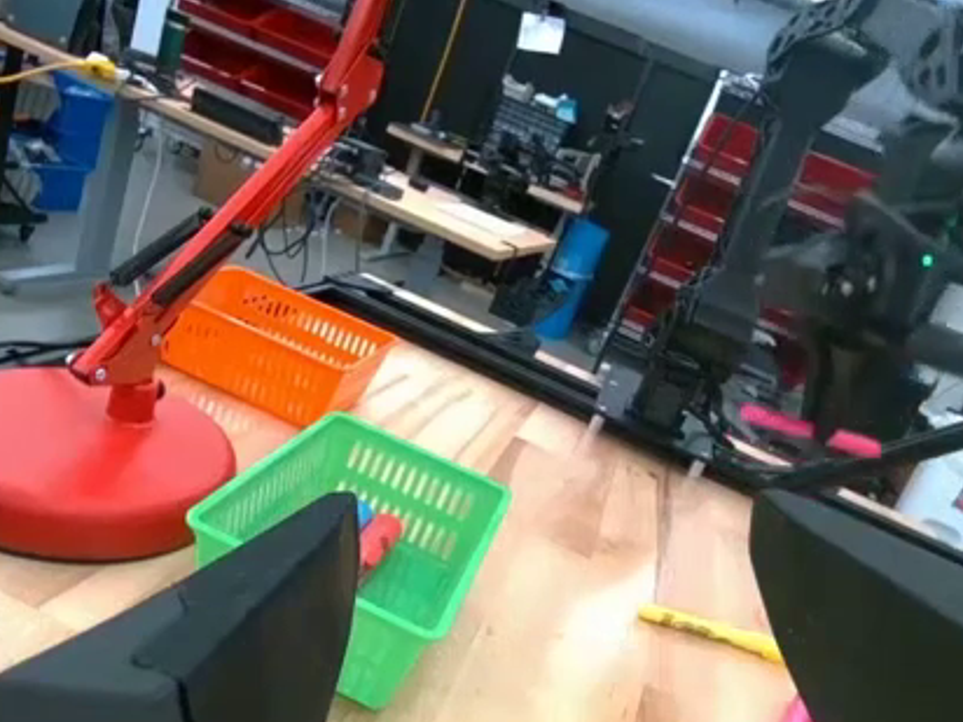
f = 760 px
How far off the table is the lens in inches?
approximately 9.7 inches
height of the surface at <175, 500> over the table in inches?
approximately 1.0 inches
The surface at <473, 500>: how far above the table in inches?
approximately 1.8 inches
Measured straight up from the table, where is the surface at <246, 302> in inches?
approximately 1.4 inches
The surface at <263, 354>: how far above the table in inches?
approximately 1.6 inches
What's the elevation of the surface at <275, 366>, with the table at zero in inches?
approximately 1.4 inches
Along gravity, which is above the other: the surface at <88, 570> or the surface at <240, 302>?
the surface at <240, 302>
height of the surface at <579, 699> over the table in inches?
approximately 0.0 inches
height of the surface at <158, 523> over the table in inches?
approximately 0.8 inches
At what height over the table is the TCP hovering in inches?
approximately 7.7 inches
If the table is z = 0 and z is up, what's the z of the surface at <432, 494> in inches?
approximately 1.5 inches
